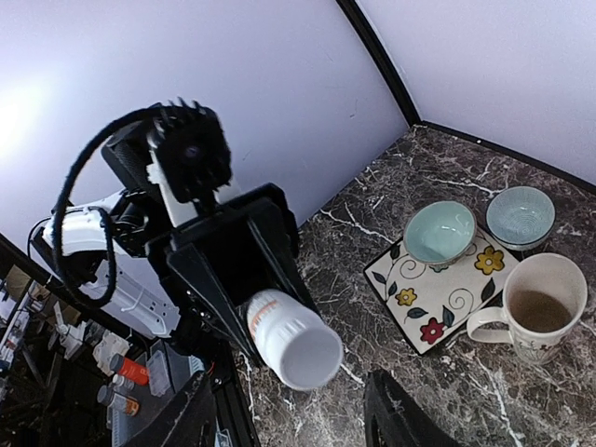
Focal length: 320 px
Give three numbers, x, y, z, in cm: the position of the cream mug relative to the camera, with axes x right, y down, z forward. -> [29.0, 5.5, 27.0]
Assuming camera axes x right, y down, z forward, what's the position vector of the flowered tile with respect to the gripper fingertips, in cm? -> [21.8, 6.6, 36.1]
